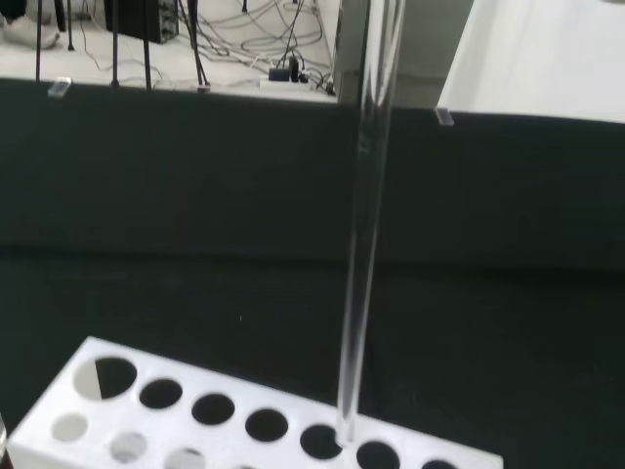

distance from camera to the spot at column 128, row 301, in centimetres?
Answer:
47.4 cm
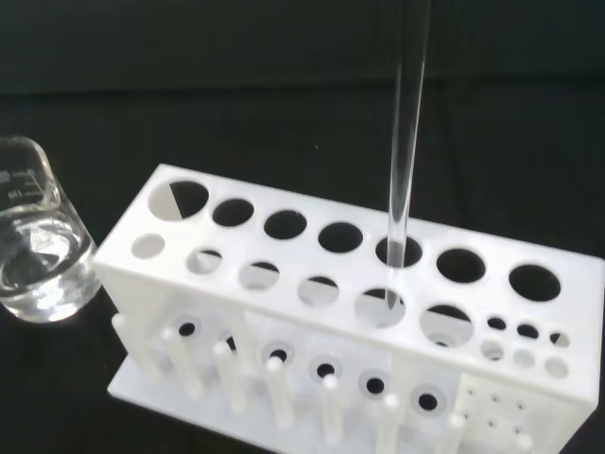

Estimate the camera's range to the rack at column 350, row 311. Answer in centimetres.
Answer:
24.8 cm
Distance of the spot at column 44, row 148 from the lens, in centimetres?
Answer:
46.1 cm
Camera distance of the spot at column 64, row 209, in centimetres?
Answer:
32.2 cm
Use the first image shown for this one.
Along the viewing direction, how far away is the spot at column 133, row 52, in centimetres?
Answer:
263.1 cm
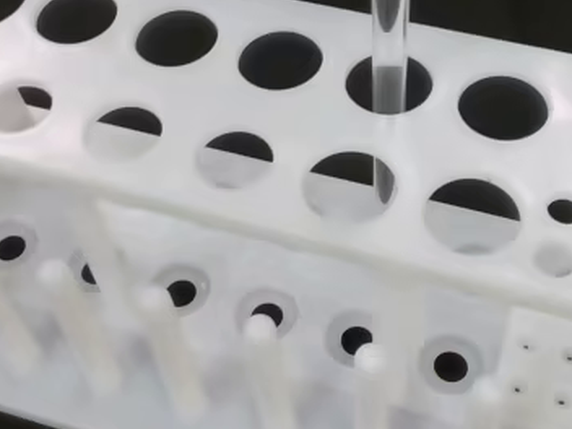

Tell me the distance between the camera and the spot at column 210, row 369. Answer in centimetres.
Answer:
29.4 cm
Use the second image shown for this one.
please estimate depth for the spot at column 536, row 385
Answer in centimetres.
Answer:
22.3 cm
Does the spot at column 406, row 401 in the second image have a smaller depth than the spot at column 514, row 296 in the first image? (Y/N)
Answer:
Y
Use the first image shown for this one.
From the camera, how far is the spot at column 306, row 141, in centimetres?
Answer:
71.3 cm
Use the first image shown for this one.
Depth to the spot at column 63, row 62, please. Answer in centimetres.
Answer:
251.1 cm
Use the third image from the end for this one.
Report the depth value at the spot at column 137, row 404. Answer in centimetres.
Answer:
29.9 cm
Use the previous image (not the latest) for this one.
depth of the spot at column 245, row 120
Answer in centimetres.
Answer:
46.9 cm
